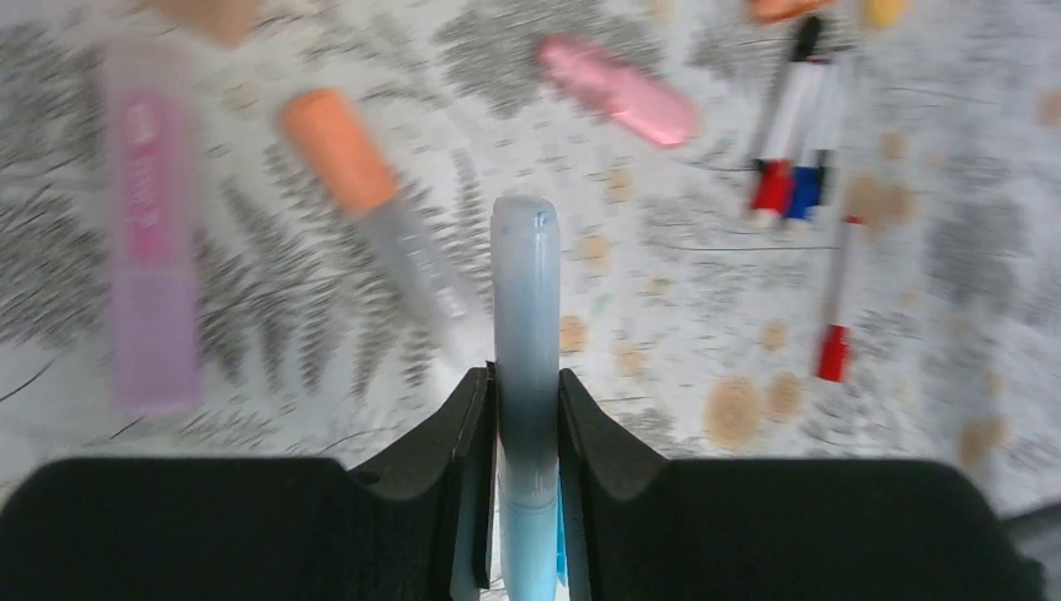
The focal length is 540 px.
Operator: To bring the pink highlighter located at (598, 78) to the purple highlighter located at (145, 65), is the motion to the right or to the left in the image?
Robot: left
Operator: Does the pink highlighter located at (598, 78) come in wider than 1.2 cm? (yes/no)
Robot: yes
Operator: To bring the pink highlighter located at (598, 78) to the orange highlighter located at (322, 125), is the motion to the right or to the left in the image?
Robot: left
